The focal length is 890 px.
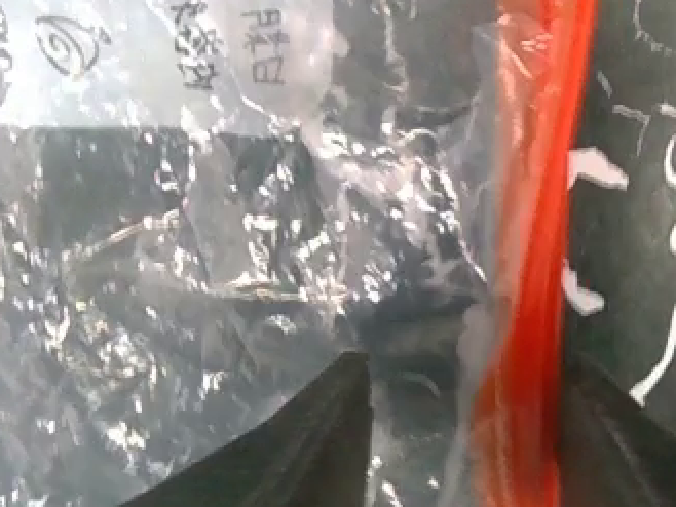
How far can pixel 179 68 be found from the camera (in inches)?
5.77

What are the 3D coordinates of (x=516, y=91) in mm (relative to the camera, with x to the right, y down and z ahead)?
(28, -26, 138)

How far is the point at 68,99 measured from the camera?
152mm

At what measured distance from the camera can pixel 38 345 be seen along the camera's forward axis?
0.172 metres

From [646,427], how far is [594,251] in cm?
4.6

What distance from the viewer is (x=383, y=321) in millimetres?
159

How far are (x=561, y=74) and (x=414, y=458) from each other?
78mm

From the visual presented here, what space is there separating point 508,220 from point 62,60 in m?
0.076

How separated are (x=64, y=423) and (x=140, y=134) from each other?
0.062m

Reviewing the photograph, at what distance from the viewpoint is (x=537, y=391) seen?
0.155m

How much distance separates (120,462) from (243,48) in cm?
8.6

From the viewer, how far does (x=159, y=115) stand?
0.493 ft

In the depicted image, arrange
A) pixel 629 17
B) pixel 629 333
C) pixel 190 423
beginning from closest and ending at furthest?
pixel 629 17
pixel 629 333
pixel 190 423

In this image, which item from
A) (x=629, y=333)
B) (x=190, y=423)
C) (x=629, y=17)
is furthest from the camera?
(x=190, y=423)

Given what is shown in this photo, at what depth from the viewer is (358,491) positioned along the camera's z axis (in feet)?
0.433

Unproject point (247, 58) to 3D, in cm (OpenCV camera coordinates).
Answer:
(-1.4, -3.1, 14.4)

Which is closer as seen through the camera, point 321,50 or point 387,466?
point 321,50

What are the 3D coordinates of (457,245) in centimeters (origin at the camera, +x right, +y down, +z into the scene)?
(2.1, -0.1, 15.0)

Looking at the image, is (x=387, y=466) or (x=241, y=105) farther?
(x=387, y=466)

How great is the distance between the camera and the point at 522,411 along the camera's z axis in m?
0.158

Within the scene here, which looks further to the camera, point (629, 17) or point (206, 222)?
point (206, 222)

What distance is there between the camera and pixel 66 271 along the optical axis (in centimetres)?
16.5

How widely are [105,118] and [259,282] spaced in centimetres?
3.7
